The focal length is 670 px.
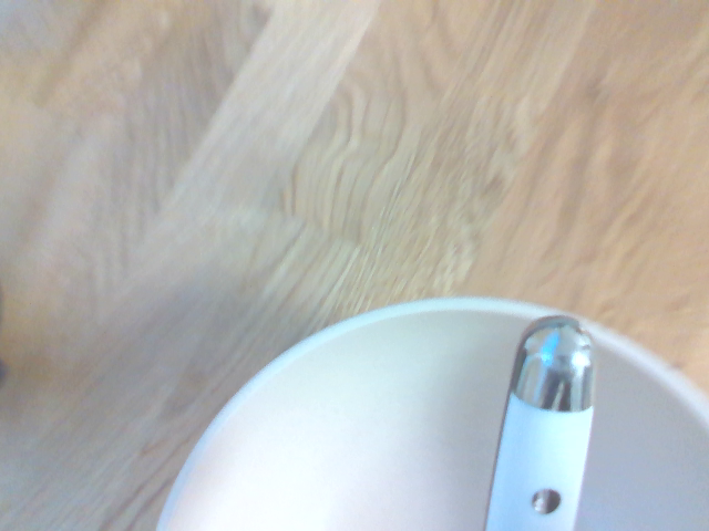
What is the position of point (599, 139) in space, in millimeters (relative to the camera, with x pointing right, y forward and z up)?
(113, 312, 59)

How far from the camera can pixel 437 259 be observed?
0.31 metres

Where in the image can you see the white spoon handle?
(548,433)

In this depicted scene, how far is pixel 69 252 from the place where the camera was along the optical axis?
34.1 centimetres

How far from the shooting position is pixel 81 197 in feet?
1.14

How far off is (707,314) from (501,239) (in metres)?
0.09

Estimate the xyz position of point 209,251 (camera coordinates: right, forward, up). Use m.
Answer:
(-0.070, 0.327, 0.008)

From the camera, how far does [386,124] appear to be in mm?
329

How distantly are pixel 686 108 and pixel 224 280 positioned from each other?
229mm

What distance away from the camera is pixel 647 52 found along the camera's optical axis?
0.32 m

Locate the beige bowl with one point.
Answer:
(355, 441)

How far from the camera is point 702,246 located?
292 millimetres

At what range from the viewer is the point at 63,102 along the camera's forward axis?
1.196 feet

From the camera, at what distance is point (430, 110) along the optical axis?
1.076 feet

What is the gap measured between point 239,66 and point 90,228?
0.11 meters

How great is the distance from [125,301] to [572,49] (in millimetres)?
248
